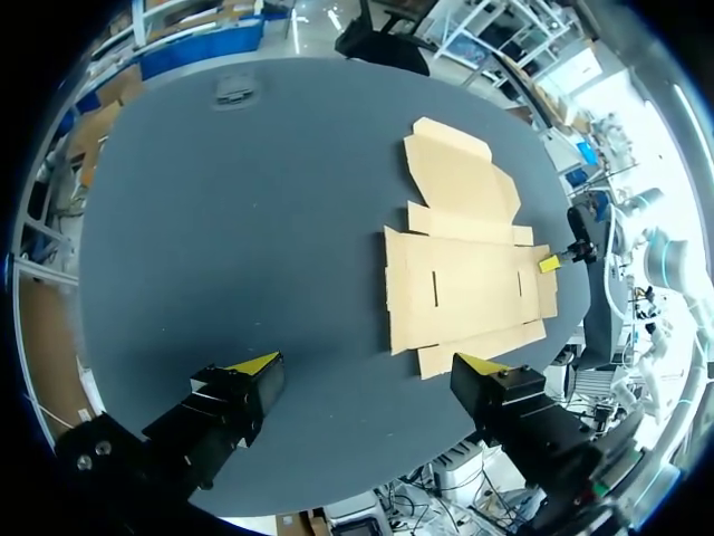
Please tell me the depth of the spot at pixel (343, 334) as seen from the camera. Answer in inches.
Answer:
Somewhere near 9.4 inches.
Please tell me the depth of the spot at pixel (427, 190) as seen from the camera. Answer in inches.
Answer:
Somewhere near 12.1 inches.
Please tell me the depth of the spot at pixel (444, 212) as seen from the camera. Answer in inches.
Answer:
Somewhere near 12.2 inches.
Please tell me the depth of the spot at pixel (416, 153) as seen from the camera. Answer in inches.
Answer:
Somewhere near 12.4 inches.
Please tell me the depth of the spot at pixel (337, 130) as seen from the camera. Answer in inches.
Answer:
Somewhere near 11.0 inches.
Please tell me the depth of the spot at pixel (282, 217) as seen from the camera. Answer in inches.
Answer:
Somewhere near 9.3 inches.
